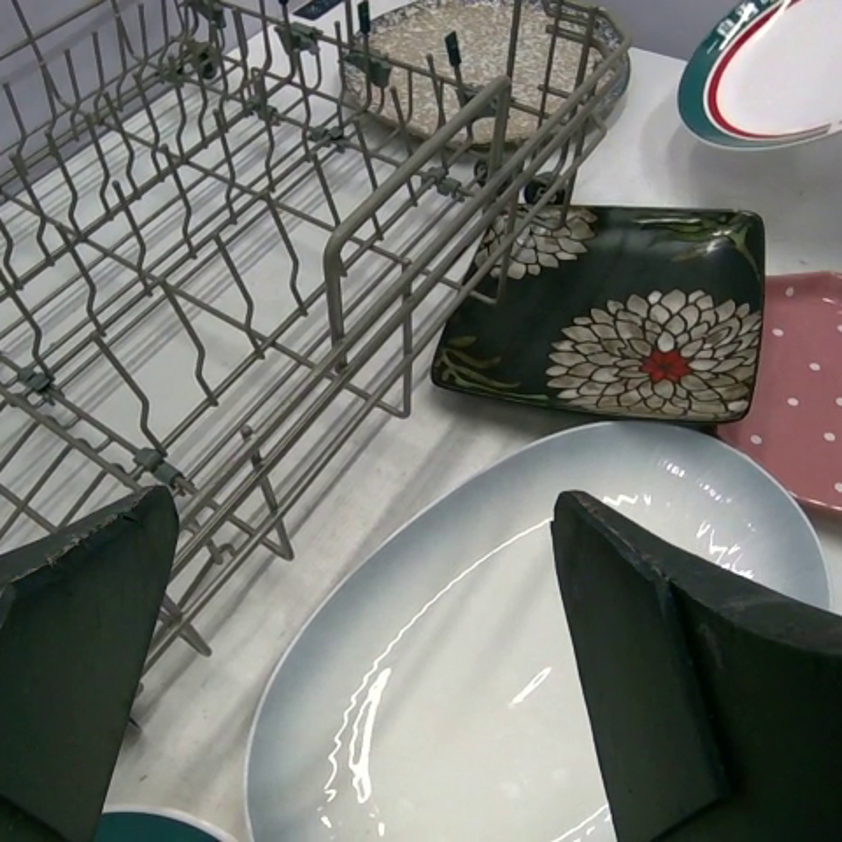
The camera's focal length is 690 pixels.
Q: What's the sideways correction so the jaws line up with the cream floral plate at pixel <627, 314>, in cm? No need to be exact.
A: 17 cm right
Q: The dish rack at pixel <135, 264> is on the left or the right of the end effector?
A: Left
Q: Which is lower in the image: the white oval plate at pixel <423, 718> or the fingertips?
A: The white oval plate at pixel <423, 718>
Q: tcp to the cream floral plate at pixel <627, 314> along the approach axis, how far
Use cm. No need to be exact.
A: 27 cm
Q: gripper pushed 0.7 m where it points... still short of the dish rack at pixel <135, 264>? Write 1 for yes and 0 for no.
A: 0
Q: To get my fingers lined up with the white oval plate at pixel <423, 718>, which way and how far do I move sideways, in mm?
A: 24 mm right
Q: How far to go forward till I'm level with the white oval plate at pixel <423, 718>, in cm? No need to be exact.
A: 2 cm
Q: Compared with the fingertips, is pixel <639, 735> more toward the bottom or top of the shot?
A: Bottom
